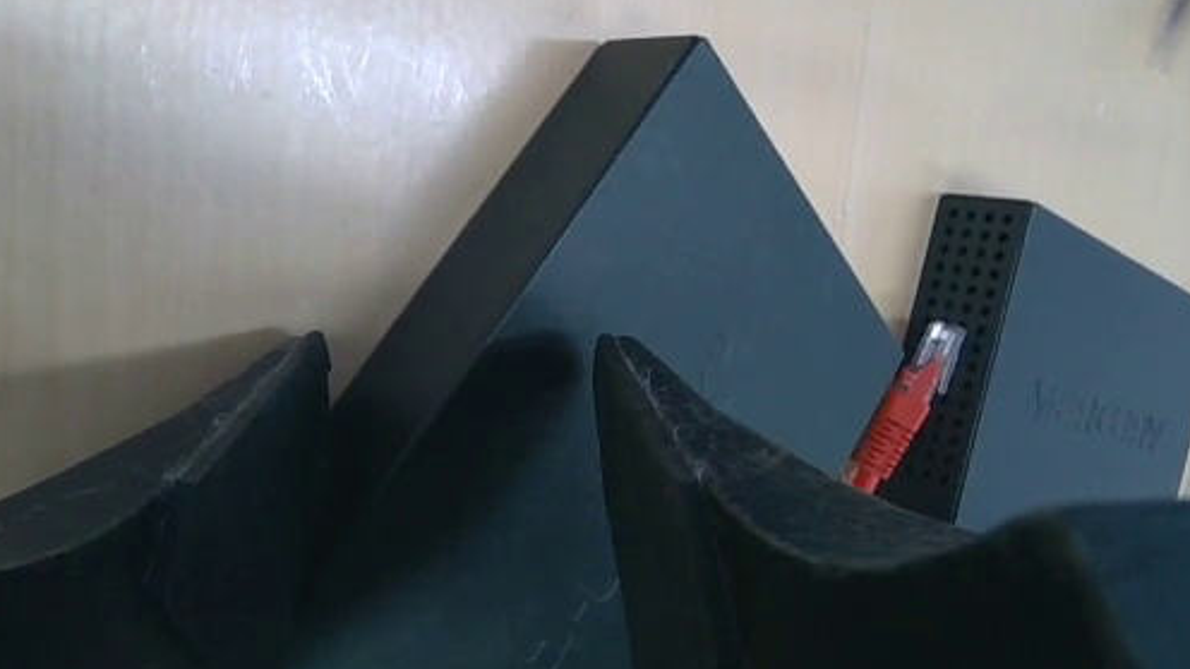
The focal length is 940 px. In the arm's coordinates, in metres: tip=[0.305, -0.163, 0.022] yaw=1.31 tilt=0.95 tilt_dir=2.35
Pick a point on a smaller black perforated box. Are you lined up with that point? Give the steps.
Smaller black perforated box: at (1071, 404)
Going straight down, the gripper lands at: (456, 352)
Offset right in the image: about 0.207 m
Offset up in the image: about -0.042 m
Image right, in the arm's axes = (cos(yaw), sin(yaw)) = (cos(1.31), sin(1.31)) = (0.258, 0.966)
Image up, in the arm's axes = (-sin(yaw), cos(yaw)) = (-0.966, 0.258)
Move = offset right * image right + offset up * image up = 0.207 * (0.258, 0.966) + (-0.042) * (-0.966, 0.258) = (0.094, 0.189) m
Target = tip + move = (0.305, -0.163) + (0.094, 0.189) = (0.399, 0.026) m
Length of the move = sqrt(0.094^2 + 0.189^2) = 0.211 m
Lined up (within 0.02 m)? 0.211 >= 0.02, so no
